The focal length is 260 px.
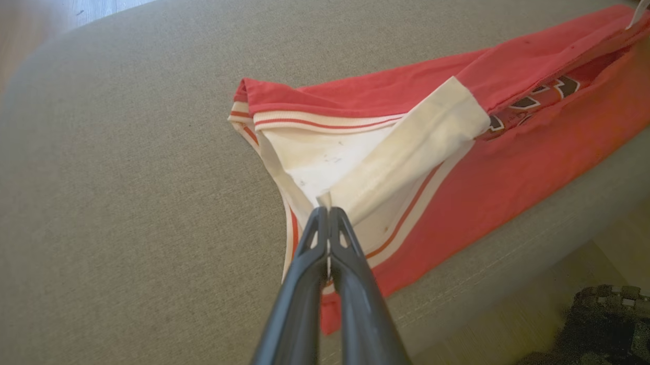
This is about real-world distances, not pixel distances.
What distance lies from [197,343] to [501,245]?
0.764 ft

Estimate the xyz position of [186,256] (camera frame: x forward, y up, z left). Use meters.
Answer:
(0.177, -0.052, 0.097)

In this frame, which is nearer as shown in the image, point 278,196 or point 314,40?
point 278,196

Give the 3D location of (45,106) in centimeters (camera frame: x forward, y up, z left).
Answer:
(25.3, 7.9, 28.9)

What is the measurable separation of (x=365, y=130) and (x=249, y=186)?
0.10m

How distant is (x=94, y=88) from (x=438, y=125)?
1.062ft

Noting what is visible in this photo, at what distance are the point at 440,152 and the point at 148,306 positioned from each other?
213 mm

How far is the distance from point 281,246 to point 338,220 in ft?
0.33

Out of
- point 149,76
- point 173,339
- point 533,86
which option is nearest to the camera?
point 173,339

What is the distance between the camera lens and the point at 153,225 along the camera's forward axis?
0.610 feet

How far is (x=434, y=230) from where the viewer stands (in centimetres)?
18.1

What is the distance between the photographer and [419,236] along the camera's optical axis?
0.585ft

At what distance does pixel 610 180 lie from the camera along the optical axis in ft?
0.74

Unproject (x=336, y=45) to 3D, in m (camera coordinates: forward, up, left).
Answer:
(0.261, 0.138, -0.012)

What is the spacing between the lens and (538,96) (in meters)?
0.22

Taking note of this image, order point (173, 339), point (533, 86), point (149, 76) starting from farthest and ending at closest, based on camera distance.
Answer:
point (149, 76), point (533, 86), point (173, 339)

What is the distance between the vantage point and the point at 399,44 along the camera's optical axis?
0.846 feet

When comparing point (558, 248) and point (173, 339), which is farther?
point (558, 248)

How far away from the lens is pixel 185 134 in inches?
8.59

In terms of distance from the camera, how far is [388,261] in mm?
170

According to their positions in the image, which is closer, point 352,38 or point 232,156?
point 232,156

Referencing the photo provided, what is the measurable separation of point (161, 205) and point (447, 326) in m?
0.23

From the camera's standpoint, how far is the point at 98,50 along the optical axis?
287mm
